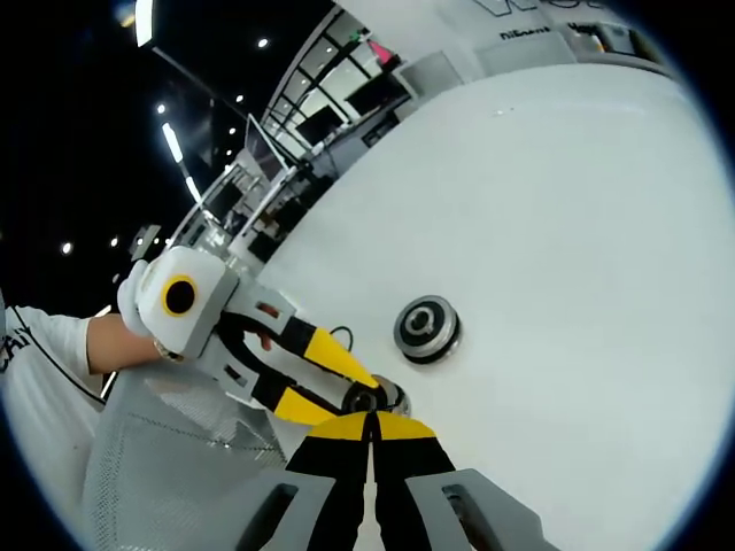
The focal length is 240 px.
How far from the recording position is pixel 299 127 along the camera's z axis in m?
2.08

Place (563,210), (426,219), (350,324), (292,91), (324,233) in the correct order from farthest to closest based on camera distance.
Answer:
(292,91), (324,233), (426,219), (350,324), (563,210)

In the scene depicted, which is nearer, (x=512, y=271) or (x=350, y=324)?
(x=512, y=271)

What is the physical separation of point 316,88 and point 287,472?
4480mm

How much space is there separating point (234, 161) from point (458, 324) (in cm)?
579.9

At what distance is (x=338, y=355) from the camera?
13.8cm

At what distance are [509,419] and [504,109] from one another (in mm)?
493

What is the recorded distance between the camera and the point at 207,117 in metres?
0.42

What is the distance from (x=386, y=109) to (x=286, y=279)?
6.860 ft

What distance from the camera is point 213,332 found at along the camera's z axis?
14.8 cm

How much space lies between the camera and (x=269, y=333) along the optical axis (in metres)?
0.16

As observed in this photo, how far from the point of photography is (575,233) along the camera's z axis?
0.12 meters

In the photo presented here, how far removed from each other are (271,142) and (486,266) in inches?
27.44

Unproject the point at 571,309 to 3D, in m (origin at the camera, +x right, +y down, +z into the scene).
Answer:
(0.112, 0.009, 0.101)

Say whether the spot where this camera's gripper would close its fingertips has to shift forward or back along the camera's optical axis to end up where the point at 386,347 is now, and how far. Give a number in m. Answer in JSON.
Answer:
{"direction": "forward", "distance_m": 0.050}

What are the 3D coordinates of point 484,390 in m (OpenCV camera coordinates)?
(0.061, 0.053, 0.113)

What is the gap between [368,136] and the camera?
1.77 m

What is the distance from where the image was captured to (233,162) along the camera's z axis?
13.627 feet

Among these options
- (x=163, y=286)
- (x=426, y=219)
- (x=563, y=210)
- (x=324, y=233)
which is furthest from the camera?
(x=324, y=233)

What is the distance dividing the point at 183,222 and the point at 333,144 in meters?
4.30

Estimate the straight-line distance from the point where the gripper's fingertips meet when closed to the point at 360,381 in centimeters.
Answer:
1.7

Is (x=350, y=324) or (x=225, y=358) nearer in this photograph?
(x=225, y=358)

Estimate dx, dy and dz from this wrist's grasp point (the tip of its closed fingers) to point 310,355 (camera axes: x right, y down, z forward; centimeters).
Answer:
(-4.0, -2.4, 1.3)

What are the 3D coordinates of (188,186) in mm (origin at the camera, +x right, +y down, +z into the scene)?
(-3546, -2081, 3428)

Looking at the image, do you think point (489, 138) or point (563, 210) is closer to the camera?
point (563, 210)

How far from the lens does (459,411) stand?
0.374ft

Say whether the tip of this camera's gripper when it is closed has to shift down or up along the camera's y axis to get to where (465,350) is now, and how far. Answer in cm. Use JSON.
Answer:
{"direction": "up", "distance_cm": 2.7}
